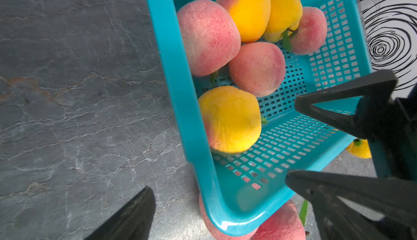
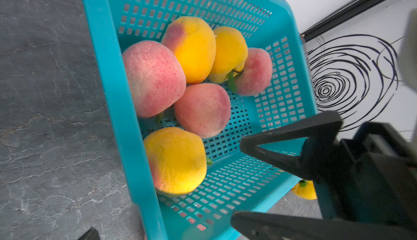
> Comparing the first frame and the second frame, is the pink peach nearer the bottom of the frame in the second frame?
Yes
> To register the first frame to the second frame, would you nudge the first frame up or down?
Down
